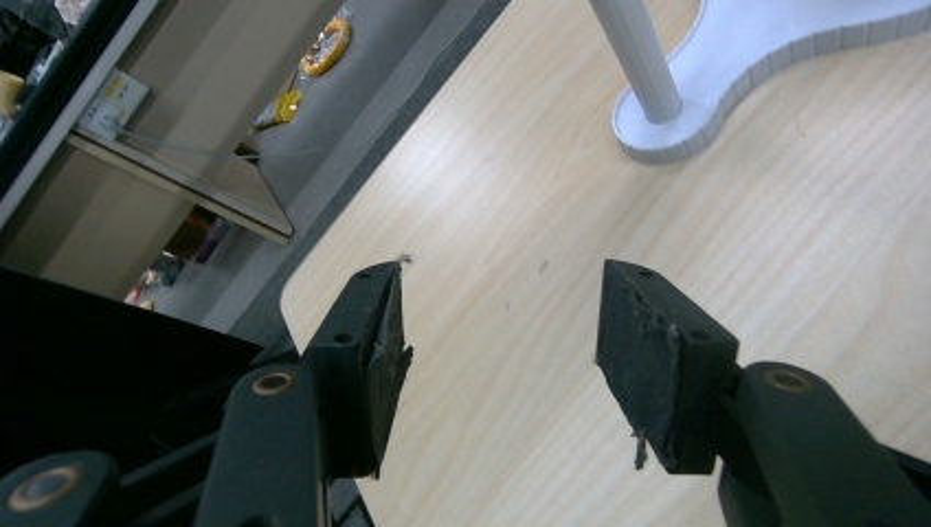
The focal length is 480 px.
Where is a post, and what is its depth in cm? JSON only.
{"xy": [640, 53], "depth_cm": 23.4}
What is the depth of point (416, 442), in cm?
30.8
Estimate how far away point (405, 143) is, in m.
0.44
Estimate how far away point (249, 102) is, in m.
1.55
